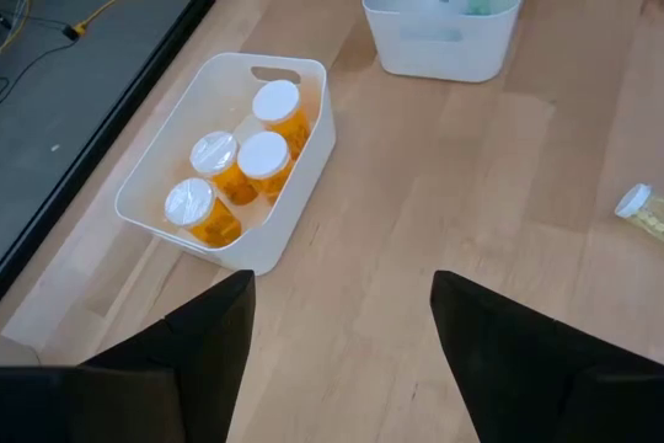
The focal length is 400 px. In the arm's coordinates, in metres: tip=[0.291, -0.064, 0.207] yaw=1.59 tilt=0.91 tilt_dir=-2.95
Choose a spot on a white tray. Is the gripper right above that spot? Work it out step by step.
White tray: at (215, 103)
Where the gripper would land: (385, 403)
Gap right in the image ≈ -0.147 m
Gap up in the image ≈ 0.296 m
Image right, in the arm's axes = (cos(yaw), sin(yaw)) = (cos(1.59), sin(1.59)) = (-0.019, 1.000)
Image up, in the arm's axes = (-sin(yaw), cos(yaw)) = (-1.000, -0.019)
Move = gap right × image right + gap up × image up = -0.147 × (-0.019, 1.000) + 0.296 × (-1.000, -0.019) = (-0.293, -0.153) m
Target = tip + move = (0.291, -0.064) + (-0.293, -0.153) = (-0.002, -0.217) m
Distance to move = √((-0.293)² + (-0.153)²) = 0.331 m
Lined up (within 0.02 m)? 0.331 ≥ 0.02, so no
